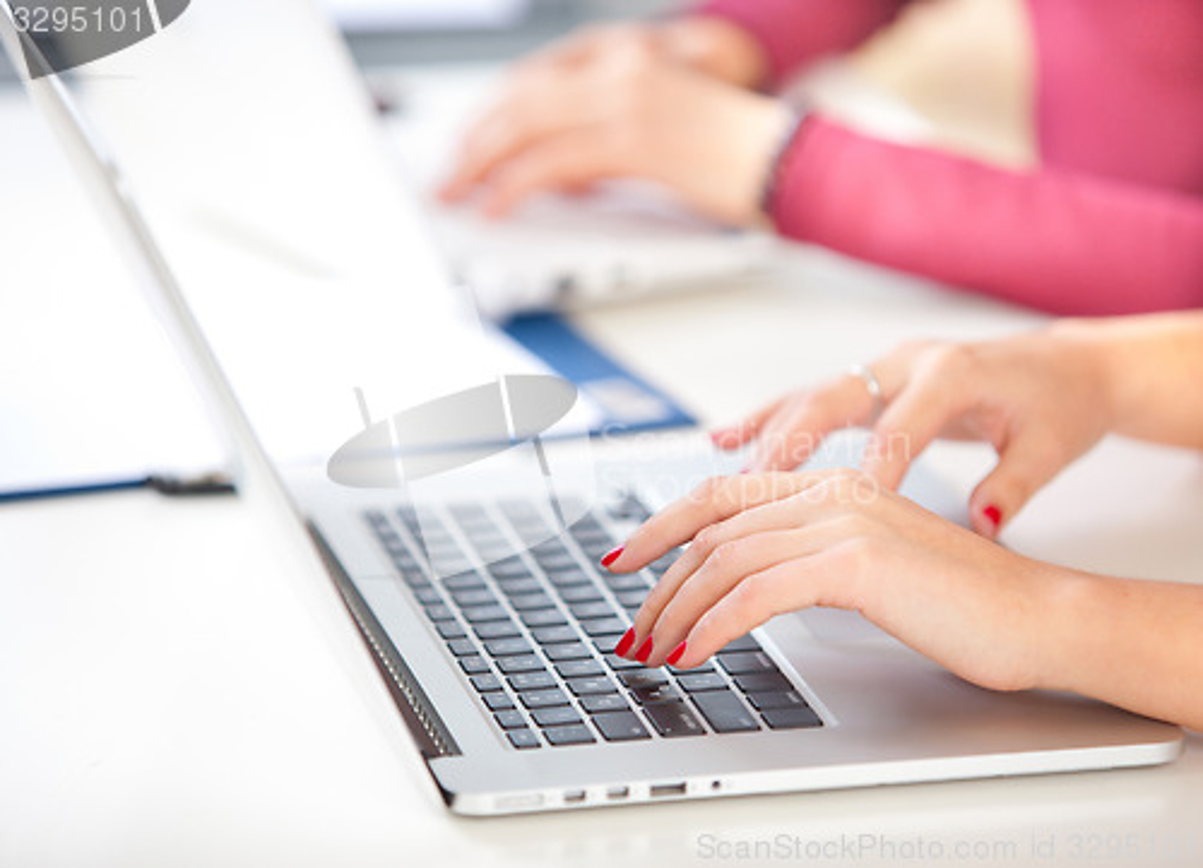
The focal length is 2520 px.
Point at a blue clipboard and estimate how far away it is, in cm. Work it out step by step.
Location: (597, 376)
Edge pixels: (513, 318), (684, 426)
Apparent span = sqrt((684 - 513)^2 + (426 - 318)^2) = 202 px
True span ≈ 11.2 cm
Distance from the camera = focal length * true span / apparent span = 2520 * 11.2 / 202 = 139.7 cm
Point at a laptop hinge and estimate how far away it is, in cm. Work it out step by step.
Location: (390, 664)
Edge pixels: (309, 525), (446, 756)
Apparent span = sqrt((446 - 309)^2 + (756 - 525)^2) = 269 px
True span ≈ 10.5 cm
Distance from the camera = focal length * true span / apparent span = 2520 * 10.5 / 269 = 98.4 cm
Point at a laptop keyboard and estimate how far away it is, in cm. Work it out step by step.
Location: (566, 633)
Edge pixels: (369, 522), (821, 724)
Apparent span = sqrt((821 - 369)^2 + (724 - 522)^2) = 495 px
True span ≈ 20.3 cm
Distance from the camera = focal length * true span / apparent span = 2520 * 20.3 / 495 = 103.3 cm
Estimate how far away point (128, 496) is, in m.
1.23
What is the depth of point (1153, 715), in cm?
99.3
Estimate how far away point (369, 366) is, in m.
1.05
